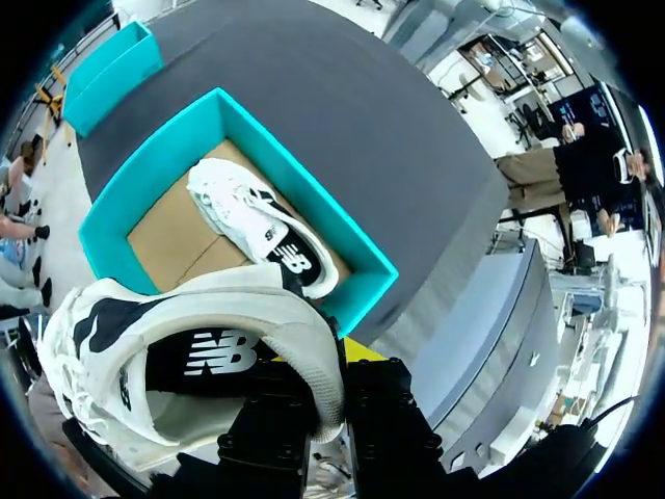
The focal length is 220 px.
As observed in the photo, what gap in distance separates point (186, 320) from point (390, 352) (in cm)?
43.2

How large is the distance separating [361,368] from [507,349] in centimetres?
86.2

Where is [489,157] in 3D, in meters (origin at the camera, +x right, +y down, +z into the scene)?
(0.563, -0.345, 0.570)

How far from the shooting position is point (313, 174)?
15.40 inches

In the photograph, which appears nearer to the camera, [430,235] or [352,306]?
[352,306]

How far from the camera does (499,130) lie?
5.637 ft

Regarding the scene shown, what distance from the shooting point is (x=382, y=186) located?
1.409 ft

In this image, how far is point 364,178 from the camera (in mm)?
419

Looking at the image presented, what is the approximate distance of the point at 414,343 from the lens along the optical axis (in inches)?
17.24

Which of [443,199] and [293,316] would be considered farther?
[443,199]

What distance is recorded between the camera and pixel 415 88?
0.489m

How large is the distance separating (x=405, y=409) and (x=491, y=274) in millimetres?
1004

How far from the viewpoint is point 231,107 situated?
0.752 ft

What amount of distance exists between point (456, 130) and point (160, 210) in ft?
2.619

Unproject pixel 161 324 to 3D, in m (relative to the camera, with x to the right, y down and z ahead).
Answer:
(-0.073, 0.030, 0.070)

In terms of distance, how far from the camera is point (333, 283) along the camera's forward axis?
0.864 ft
